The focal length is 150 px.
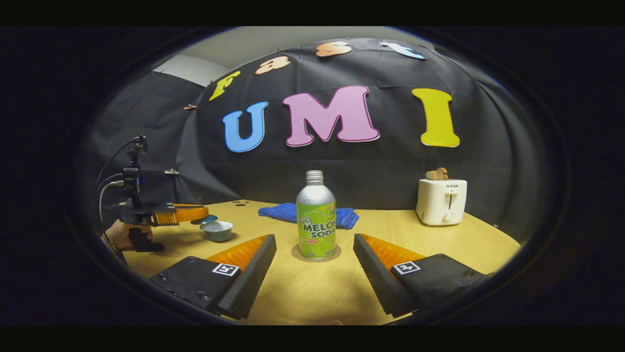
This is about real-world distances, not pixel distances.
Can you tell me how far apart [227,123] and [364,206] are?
0.839 meters

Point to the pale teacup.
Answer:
(218, 230)

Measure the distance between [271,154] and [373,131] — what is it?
443 mm

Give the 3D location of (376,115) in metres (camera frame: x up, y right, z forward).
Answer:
(0.300, 0.232, 0.435)

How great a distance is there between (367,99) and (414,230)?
1.714 feet

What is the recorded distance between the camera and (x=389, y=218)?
447mm

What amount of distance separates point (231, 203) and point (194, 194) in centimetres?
28.9

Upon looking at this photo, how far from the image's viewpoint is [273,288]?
6.28 inches

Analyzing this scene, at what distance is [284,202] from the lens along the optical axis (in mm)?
703

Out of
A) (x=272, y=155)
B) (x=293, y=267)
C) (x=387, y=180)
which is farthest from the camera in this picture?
(x=272, y=155)

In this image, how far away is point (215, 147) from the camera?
0.686 m

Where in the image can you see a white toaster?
[442,202]

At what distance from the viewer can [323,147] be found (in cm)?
54.6

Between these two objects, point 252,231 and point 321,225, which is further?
point 252,231

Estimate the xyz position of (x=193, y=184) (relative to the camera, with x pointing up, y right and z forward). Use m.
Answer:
(0.023, -0.736, 0.672)

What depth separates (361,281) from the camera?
16.9cm

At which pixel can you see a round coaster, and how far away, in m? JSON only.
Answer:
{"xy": [317, 261], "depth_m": 0.243}

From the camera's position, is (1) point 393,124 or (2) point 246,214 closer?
(1) point 393,124

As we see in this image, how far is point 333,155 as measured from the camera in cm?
54.5

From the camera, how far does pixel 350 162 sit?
0.533 metres
